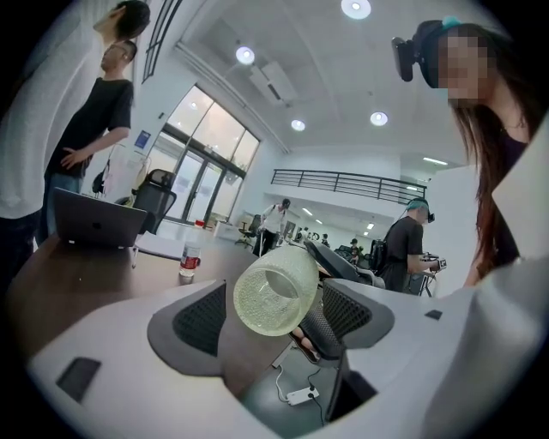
Query: How far is the surface at (299,193) located from the surface at (233,219) (meters)? Digits only.
Result: 2.77
Query: How far is the surface at (360,213) located from the surface at (342,144) (meters)? Digits only.
Result: 2.84
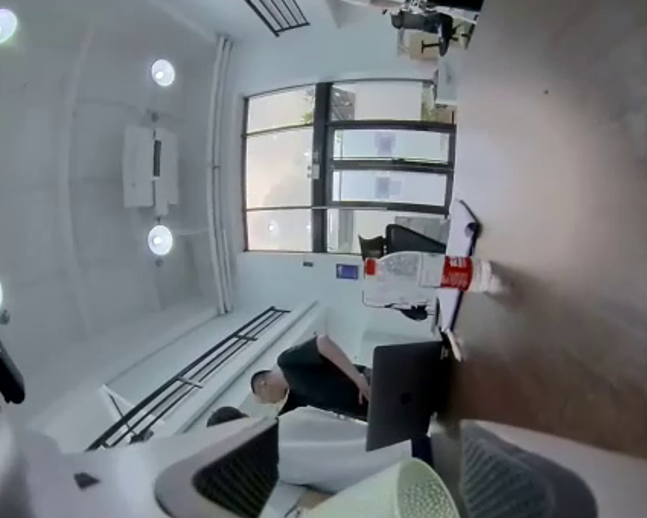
Query: How far is the surface at (382,232) located from the surface at (305,457) (meters)? Digits only.
Result: 4.00
Query: How far is the surface at (410,192) located from the surface at (350,351) (meters)? Digits only.
Result: 3.25
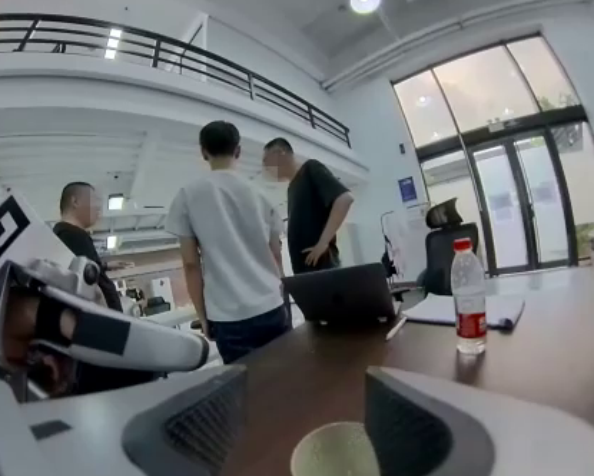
Query: How far is the surface at (339,188) located from the surface at (435,245) (meters)? Digits only.
Result: 0.80
Query: How far is the surface at (202,89) located from the surface at (348,232) (meters)? Digits only.
Result: 3.45
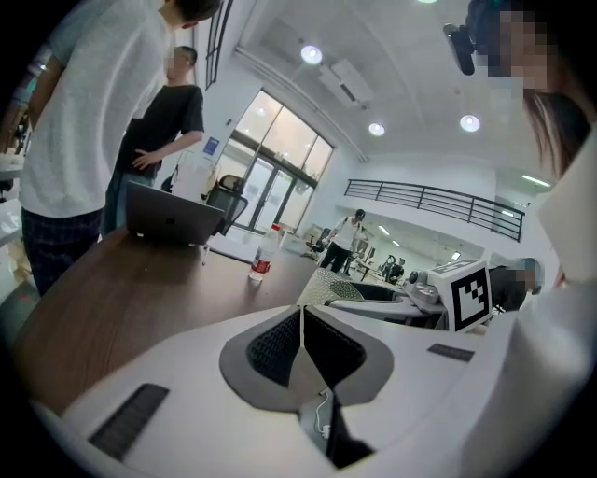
Query: How far is the surface at (268,254) located from the surface at (292,222) (meters)? Digits only.
Result: 4.64
Query: How far is the surface at (175,266) located from the surface at (334,312) (meters)? Digits only.
Result: 0.48
